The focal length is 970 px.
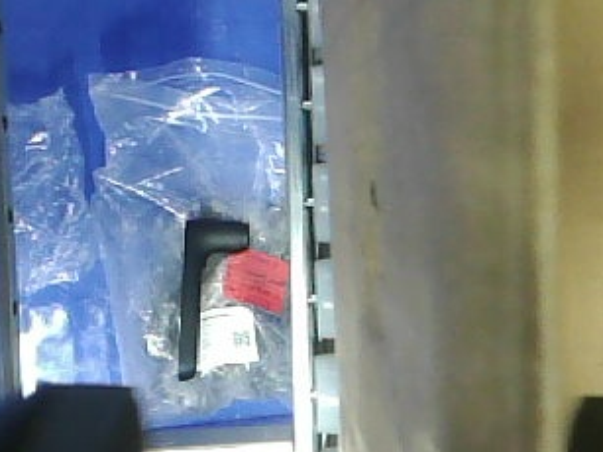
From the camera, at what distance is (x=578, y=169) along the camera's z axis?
0.982 feet

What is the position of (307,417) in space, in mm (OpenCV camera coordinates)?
(2, 72, 364)

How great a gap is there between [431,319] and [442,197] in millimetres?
13

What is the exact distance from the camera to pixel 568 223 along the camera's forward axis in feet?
0.982

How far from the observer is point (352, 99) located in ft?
0.500

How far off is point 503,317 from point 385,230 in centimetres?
4.4

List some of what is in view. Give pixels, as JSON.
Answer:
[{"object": "crumpled clear plastic bag", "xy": [156, 199]}, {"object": "small red tag", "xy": [258, 285]}]

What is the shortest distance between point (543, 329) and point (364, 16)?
0.072 metres

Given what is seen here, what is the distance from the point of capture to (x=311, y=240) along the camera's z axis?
0.389m

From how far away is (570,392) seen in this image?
0.298 m

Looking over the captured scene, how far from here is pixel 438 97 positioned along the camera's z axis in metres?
0.089

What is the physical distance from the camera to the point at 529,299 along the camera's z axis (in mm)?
72

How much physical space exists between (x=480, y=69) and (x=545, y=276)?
0.70 inches

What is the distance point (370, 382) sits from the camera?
13.9cm

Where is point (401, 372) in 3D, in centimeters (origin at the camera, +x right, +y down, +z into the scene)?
(1.1, 1.7, 11.0)
